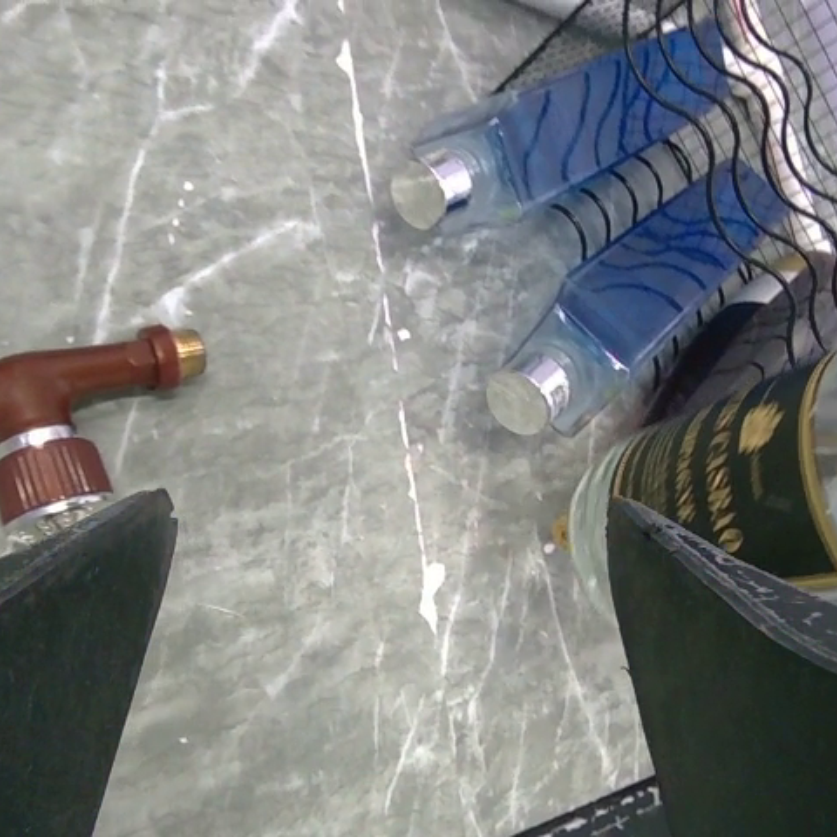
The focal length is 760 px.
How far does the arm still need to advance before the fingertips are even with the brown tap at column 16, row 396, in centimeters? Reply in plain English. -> Along the tool axis, the brown tap at column 16, row 396 sits beyond the tool tip by 9.2 cm.
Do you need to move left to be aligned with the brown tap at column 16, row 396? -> Yes.
